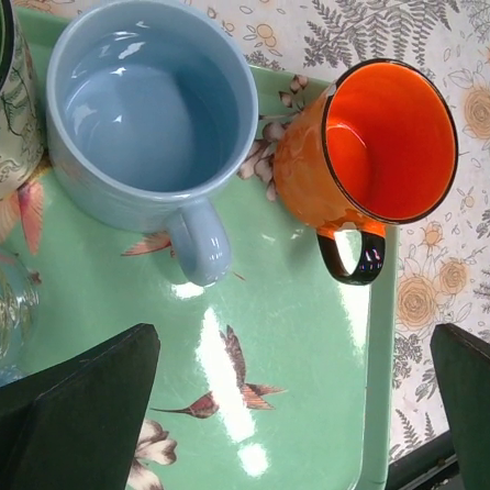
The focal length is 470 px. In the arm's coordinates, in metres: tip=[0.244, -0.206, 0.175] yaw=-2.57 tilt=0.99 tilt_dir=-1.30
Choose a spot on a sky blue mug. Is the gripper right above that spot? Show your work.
Sky blue mug: at (152, 92)
Spot straight below the gripper: (196, 310)
Offset right in the image ≈ -0.030 m
Offset up in the image ≈ 0.130 m
Image right, in the arm's axes = (cos(yaw), sin(yaw)) = (cos(-2.57), sin(-2.57)) = (-0.841, -0.541)
Image up, in the arm's axes = (-sin(yaw), cos(yaw)) = (0.541, -0.841)
Move = offset right × image right + offset up × image up = -0.030 × (-0.841, -0.541) + 0.130 × (0.541, -0.841) = (0.096, -0.093) m
Goal = tip + move = (0.244, -0.206) + (0.096, -0.093) = (0.340, -0.299) m
Distance to move = √(0.096² + (-0.093)²) = 0.134 m
Lined up (within 0.02 m)? 0.134 ≥ 0.02, so no
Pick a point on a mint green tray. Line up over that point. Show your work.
Mint green tray: at (277, 461)
Spot straight below the gripper: (196, 310)
Offset right in the image ≈ 0.055 m
Offset up in the image ≈ -0.101 m
Image right, in the arm's axes = (cos(yaw), sin(yaw)) = (cos(-2.57), sin(-2.57)) = (-0.841, -0.541)
Image up, in the arm's axes = (-sin(yaw), cos(yaw)) = (0.541, -0.841)
Move = offset right × image right + offset up × image up = 0.055 × (-0.841, -0.541) + (-0.101) × (0.541, -0.841) = (-0.101, 0.055) m
Goal = tip + move = (0.244, -0.206) + (-0.101, 0.055) = (0.143, -0.151) m
Distance to move = √((-0.101)² + 0.055²) = 0.115 m
Lined up before moving (within 0.02 m)? 0.115 ≥ 0.02, so no
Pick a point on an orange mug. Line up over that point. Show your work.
Orange mug: at (365, 159)
Spot straight below the gripper: (196, 310)
Offset right in the image ≈ 0.116 m
Offset up in the image ≈ 0.106 m
Image right, in the arm's axes = (cos(yaw), sin(yaw)) = (cos(-2.57), sin(-2.57)) = (-0.841, -0.541)
Image up, in the arm's axes = (-sin(yaw), cos(yaw)) = (0.541, -0.841)
Move = offset right × image right + offset up × image up = 0.116 × (-0.841, -0.541) + 0.106 × (0.541, -0.841) = (-0.040, -0.152) m
Goal = tip + move = (0.244, -0.206) + (-0.040, -0.152) = (0.204, -0.358) m
Distance to move = √((-0.040)² + (-0.152)²) = 0.157 m
Lined up before moving (within 0.02 m)? 0.157 ≥ 0.02, so no
